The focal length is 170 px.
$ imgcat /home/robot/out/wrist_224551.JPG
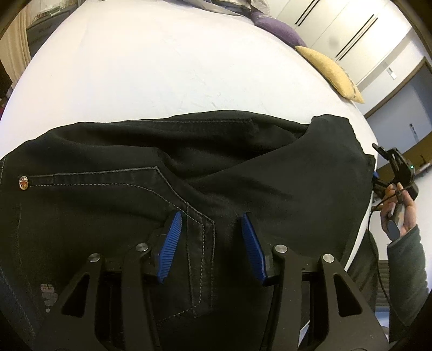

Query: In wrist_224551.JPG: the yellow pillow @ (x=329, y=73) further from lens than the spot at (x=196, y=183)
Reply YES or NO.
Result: YES.
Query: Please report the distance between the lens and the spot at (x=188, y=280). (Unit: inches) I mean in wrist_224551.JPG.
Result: 4.4
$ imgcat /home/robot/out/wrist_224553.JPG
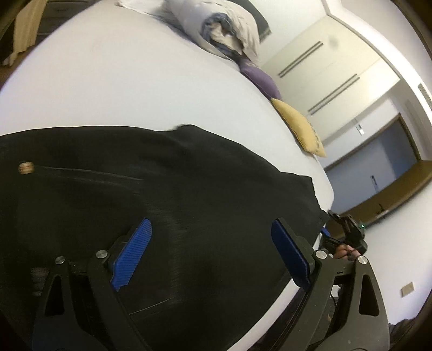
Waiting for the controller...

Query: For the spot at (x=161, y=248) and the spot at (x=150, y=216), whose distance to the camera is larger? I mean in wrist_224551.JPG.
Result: spot at (x=150, y=216)
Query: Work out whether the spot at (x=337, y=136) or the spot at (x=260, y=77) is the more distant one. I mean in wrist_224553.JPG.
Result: spot at (x=337, y=136)
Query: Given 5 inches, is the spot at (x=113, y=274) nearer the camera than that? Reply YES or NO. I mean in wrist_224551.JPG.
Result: YES.
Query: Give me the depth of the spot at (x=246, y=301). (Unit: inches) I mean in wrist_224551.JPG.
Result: 4.3
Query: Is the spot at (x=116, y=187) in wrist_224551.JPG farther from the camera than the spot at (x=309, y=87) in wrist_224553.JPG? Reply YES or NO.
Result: NO.
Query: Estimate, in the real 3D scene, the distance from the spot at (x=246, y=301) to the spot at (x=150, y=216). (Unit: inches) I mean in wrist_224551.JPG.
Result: 4.2
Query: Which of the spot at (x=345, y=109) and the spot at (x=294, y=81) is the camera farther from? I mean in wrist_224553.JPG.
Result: spot at (x=294, y=81)
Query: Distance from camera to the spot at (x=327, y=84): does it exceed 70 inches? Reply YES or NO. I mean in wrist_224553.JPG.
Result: YES.
